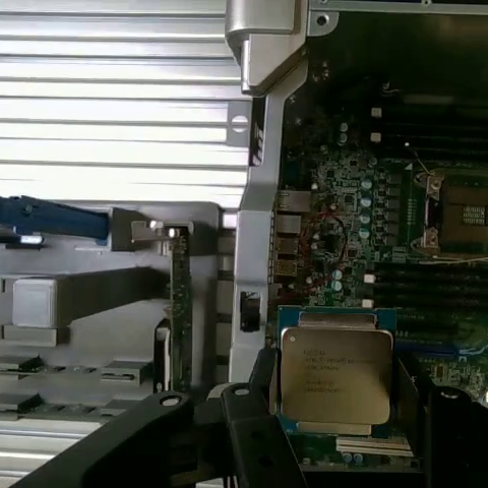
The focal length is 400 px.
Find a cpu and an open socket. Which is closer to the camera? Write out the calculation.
Cpu: pixel (337, 376), depth: about 13.6 cm
Open socket: pixel (474, 215), depth: about 33.9 cm
Compare the depths: 13.6 < 33.9
Answer: cpu
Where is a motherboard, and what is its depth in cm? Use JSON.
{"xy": [449, 295], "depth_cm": 34.2}
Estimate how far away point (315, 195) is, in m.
0.351
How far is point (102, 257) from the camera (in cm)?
36.5
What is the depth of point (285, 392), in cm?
13.7
